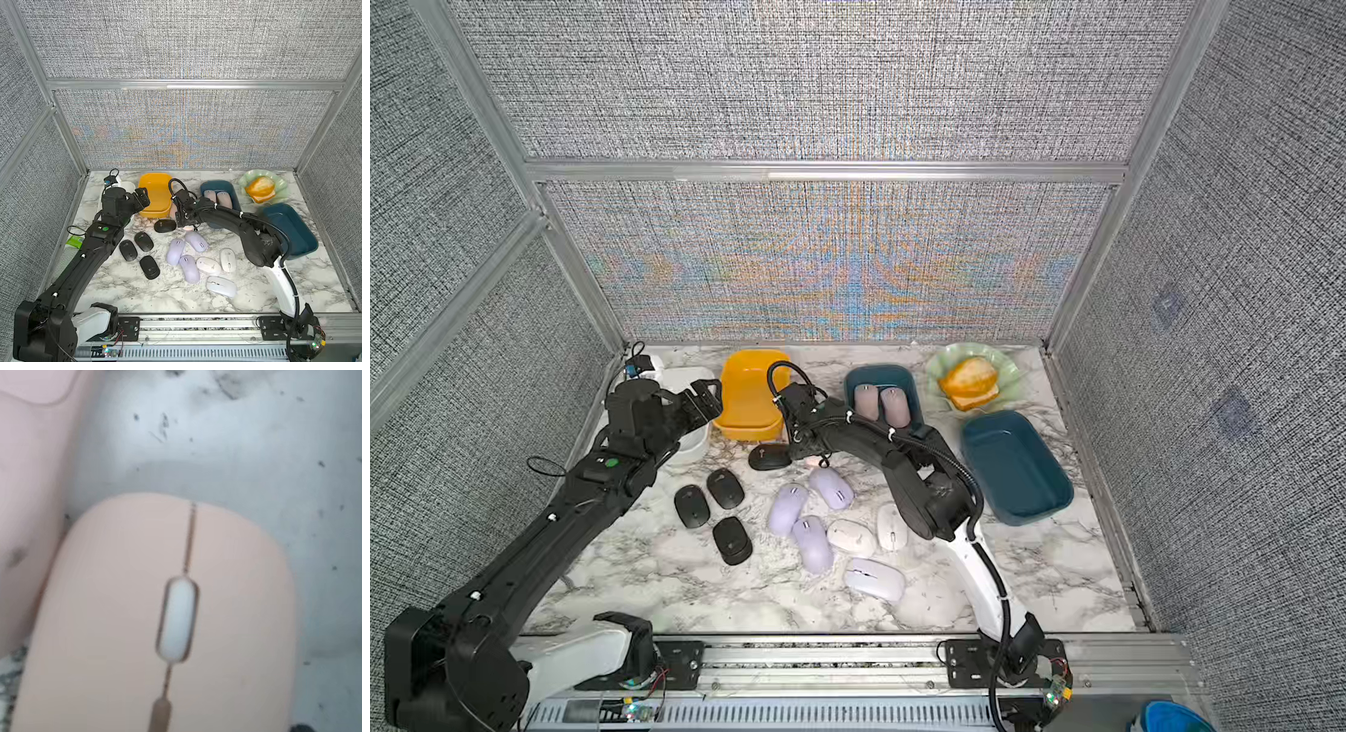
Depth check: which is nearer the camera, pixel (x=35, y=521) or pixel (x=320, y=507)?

Pixel (x=35, y=521).

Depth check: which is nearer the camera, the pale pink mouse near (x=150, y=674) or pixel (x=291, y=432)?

The pale pink mouse near (x=150, y=674).

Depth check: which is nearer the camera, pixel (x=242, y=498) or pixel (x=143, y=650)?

Pixel (x=143, y=650).

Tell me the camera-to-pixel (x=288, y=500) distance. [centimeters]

10.6 cm.

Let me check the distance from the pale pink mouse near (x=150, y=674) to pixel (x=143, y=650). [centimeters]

0.4 cm.

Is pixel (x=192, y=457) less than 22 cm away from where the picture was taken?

Yep.

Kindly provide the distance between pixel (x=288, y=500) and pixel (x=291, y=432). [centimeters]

1.7 cm.

